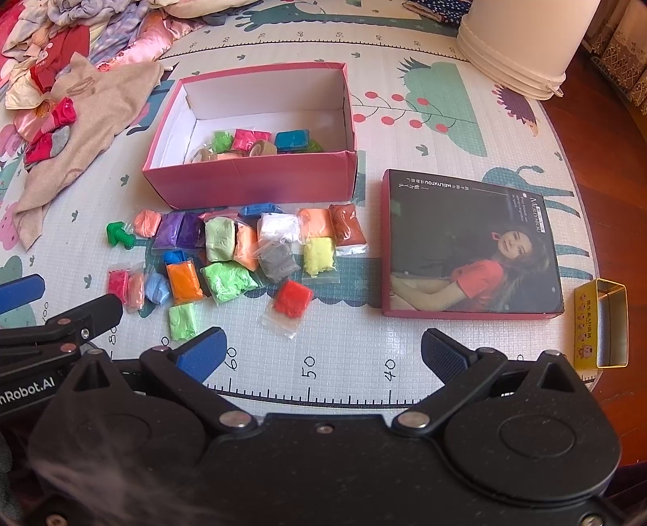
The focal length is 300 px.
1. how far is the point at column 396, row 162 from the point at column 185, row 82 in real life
Approx. 0.388 m
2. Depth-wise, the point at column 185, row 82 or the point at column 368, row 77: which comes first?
The point at column 185, row 82
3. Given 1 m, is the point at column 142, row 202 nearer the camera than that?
Yes
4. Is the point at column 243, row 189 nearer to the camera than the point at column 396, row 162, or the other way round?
The point at column 243, row 189
